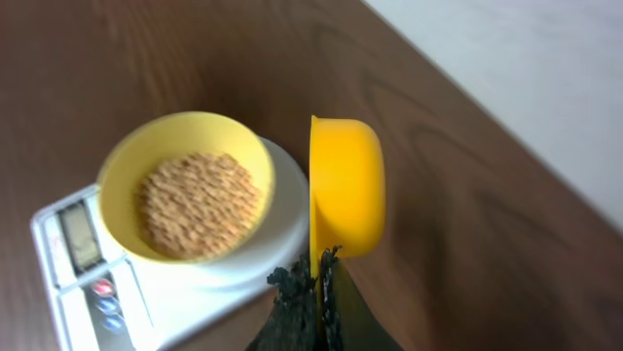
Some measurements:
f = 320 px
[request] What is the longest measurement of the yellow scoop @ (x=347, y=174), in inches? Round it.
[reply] About 2 in.
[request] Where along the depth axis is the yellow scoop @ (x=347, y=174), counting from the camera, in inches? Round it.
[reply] About 5 in.
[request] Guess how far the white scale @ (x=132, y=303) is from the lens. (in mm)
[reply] About 237 mm.
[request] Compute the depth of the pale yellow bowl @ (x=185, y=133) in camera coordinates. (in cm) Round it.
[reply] About 26 cm.
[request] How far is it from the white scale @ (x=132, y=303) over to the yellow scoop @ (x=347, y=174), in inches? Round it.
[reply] About 8 in.
